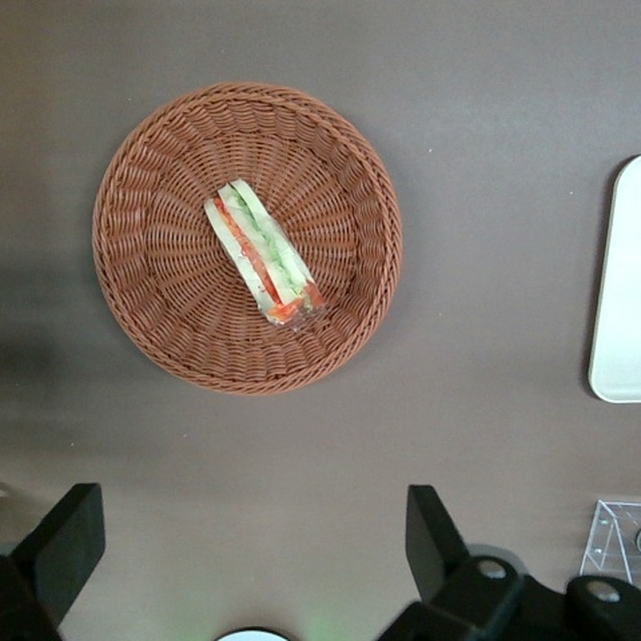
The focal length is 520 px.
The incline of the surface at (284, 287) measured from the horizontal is 36 deg.
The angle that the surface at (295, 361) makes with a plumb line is 31 deg.
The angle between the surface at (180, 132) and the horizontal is 59 deg.
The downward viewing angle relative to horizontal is 75 deg.
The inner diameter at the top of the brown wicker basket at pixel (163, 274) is 27.5 centimeters.
